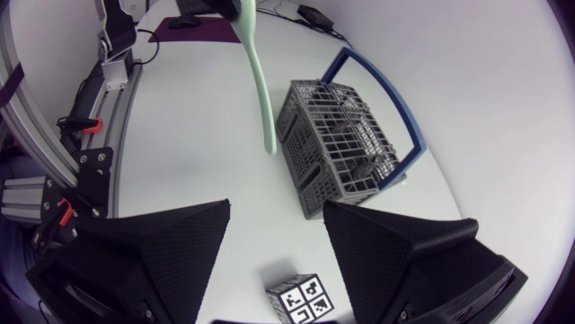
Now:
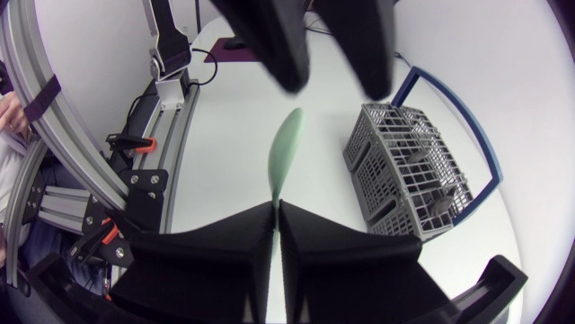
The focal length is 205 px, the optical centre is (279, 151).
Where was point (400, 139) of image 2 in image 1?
[325, 112]
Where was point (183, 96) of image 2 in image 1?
[127, 76]
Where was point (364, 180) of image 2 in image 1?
[292, 149]
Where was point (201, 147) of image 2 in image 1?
[143, 124]
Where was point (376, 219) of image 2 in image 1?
[305, 184]
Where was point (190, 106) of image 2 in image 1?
[133, 86]
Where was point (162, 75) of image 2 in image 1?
[108, 56]
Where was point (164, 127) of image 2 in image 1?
[109, 107]
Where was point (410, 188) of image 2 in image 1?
[332, 154]
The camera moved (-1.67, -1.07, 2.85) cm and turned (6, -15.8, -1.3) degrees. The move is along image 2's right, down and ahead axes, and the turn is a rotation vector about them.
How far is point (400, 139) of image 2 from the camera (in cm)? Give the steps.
Match in image 1: (325, 112)
Lens distortion: too large to triangulate
Estimated depth ≈ 25.4 cm
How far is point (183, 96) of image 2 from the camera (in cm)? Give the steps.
Match in image 1: (127, 76)
Lens distortion: too large to triangulate
Estimated depth ≈ 38.2 cm
